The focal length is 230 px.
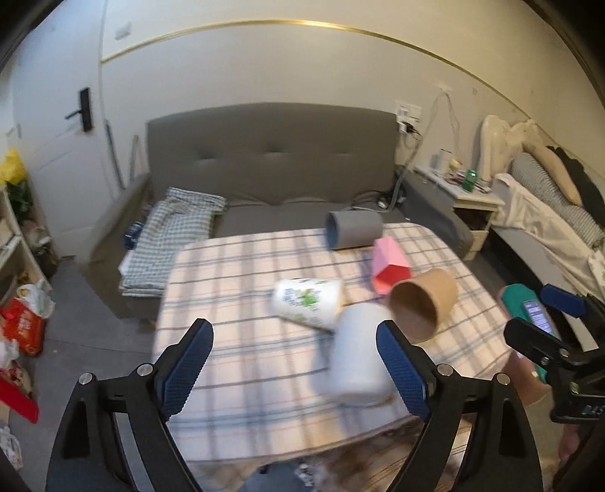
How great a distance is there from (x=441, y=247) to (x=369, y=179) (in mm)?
641

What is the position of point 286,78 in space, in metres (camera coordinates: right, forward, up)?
(-0.033, 0.785, 0.776)

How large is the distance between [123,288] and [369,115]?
1158mm

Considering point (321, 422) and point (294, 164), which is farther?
point (294, 164)

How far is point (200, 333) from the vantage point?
0.095m

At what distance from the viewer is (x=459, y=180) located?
3.176ft

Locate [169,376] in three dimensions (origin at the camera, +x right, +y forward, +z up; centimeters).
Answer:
(-4.3, 6.5, -4.1)

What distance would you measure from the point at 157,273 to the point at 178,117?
65.5cm

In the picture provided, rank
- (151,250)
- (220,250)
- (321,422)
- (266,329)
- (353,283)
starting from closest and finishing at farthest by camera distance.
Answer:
1. (321,422)
2. (266,329)
3. (353,283)
4. (220,250)
5. (151,250)

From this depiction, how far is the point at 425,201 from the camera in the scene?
2.725 feet

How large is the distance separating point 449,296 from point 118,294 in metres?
0.894

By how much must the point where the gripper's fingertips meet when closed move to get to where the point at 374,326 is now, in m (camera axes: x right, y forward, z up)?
(0.083, 0.092, -0.035)

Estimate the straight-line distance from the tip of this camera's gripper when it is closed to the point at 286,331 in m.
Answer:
0.178

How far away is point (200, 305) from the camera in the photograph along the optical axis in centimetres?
32.2

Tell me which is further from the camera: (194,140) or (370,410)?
(194,140)

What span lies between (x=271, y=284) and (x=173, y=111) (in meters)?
0.959

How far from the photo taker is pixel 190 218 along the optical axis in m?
0.771

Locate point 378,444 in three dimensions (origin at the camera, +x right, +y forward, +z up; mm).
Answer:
(95, 186, -209)

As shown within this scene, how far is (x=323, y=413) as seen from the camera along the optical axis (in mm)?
211

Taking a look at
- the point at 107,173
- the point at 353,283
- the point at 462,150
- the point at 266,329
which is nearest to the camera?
the point at 266,329

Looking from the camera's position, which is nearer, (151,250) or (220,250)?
(220,250)

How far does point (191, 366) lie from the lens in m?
0.081

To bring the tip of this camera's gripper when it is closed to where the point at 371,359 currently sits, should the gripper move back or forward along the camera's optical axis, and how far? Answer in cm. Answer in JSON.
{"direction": "forward", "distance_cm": 6.6}

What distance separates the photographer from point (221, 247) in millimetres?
431

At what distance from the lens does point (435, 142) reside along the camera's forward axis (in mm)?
1038

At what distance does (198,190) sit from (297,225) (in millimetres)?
462

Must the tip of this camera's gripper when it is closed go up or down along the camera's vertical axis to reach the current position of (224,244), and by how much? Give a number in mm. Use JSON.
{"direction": "up", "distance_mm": 62}
